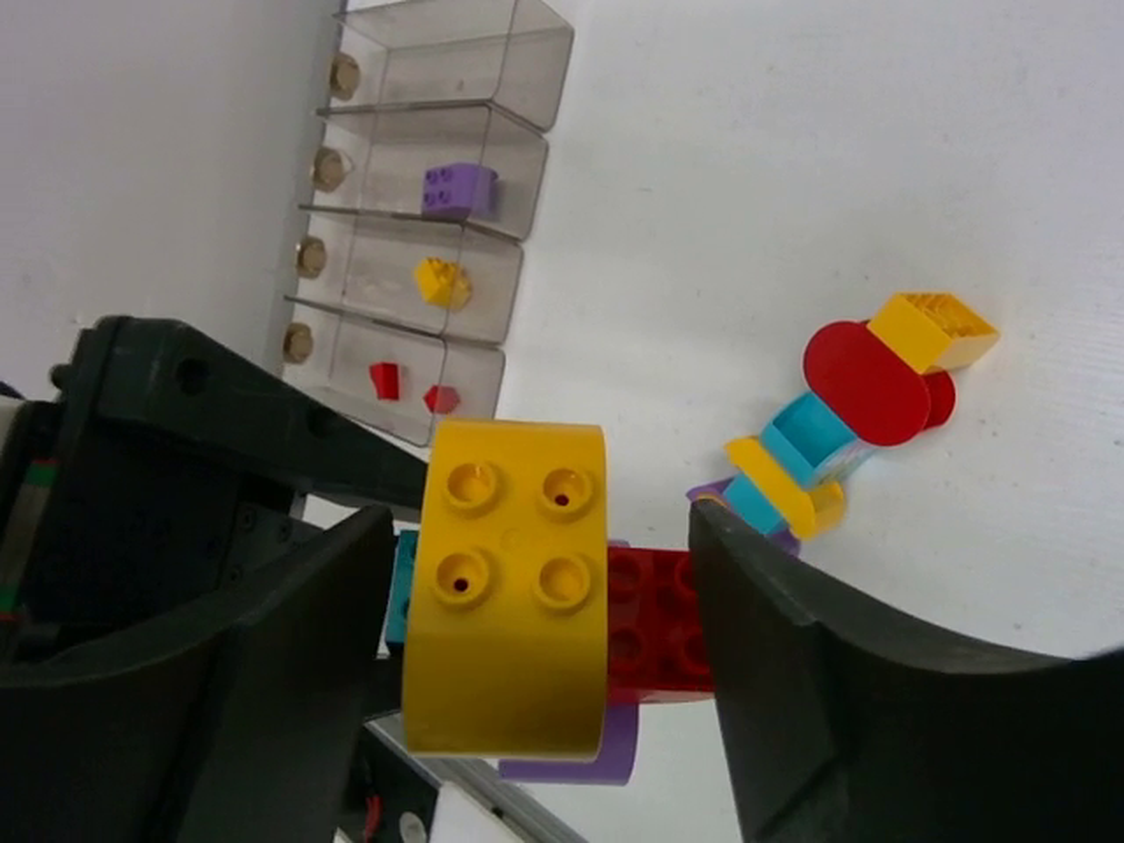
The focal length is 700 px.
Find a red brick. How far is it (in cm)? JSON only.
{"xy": [659, 624], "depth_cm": 13.8}
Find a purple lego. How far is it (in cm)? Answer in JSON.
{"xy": [461, 187], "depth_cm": 49.3}
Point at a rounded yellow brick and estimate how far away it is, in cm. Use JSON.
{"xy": [510, 598], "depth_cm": 11.2}
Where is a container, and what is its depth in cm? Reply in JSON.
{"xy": [536, 79], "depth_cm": 47.4}
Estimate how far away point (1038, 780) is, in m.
0.04
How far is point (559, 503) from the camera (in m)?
0.12
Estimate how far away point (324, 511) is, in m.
0.65
